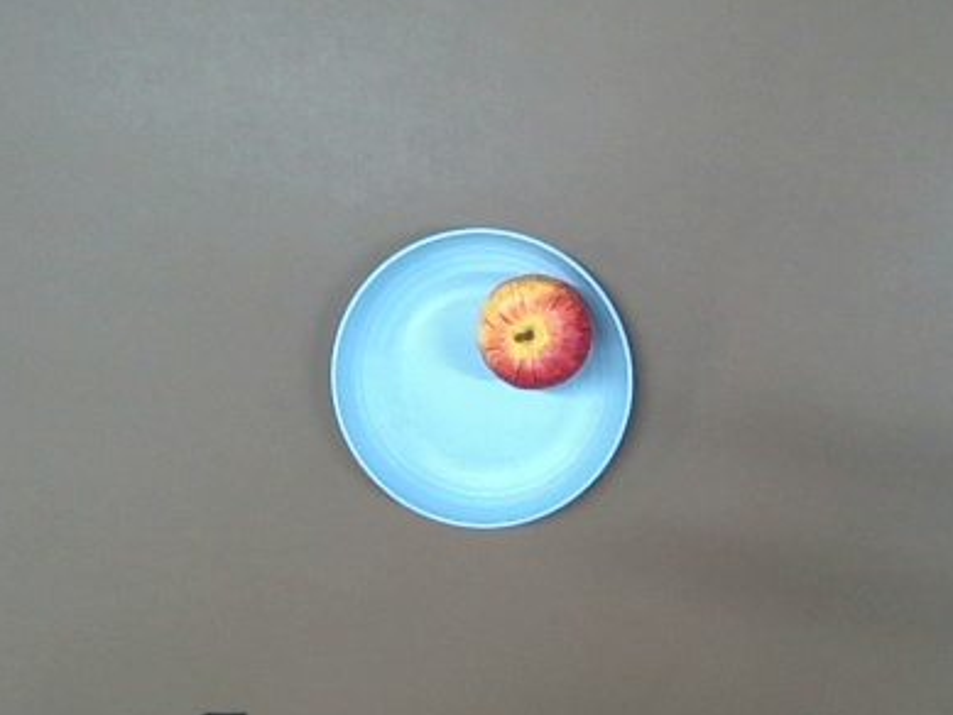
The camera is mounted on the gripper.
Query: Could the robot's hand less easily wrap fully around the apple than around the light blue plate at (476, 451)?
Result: No
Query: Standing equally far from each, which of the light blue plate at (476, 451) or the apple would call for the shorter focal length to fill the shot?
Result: The light blue plate
